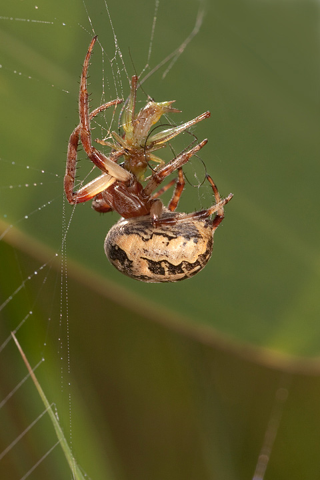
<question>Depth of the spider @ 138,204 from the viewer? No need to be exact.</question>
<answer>Somewhere near 0.05 m.</answer>
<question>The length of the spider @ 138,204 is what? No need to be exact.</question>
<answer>About 0.02 m, I think.</answer>
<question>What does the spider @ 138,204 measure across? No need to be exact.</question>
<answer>Approximately 0.01 m.</answer>
